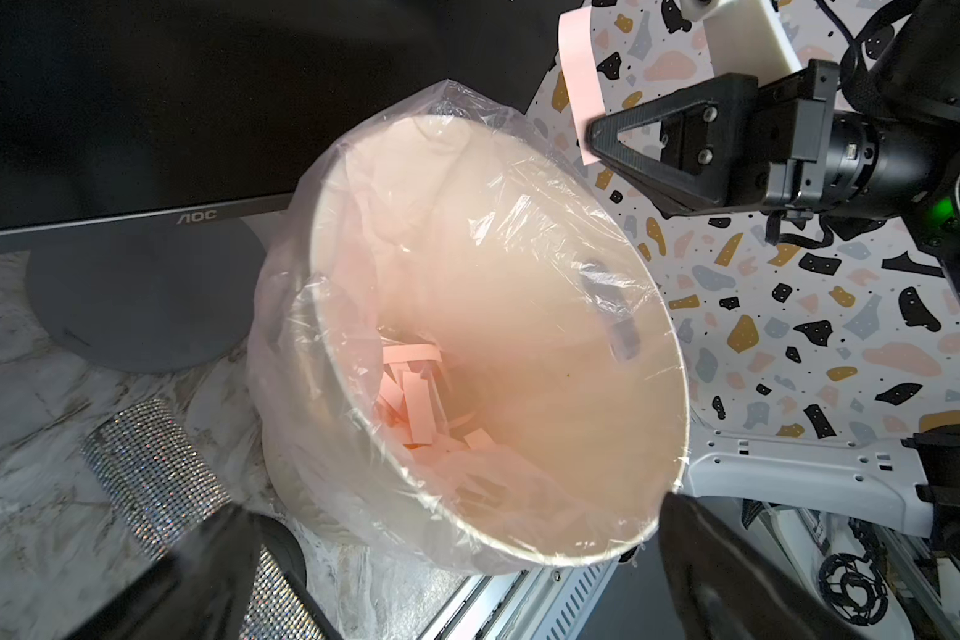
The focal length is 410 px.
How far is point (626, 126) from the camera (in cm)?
22.7
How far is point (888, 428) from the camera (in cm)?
60.1
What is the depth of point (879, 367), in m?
0.590
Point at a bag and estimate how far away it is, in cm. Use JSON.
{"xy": [285, 349], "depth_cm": 17.0}
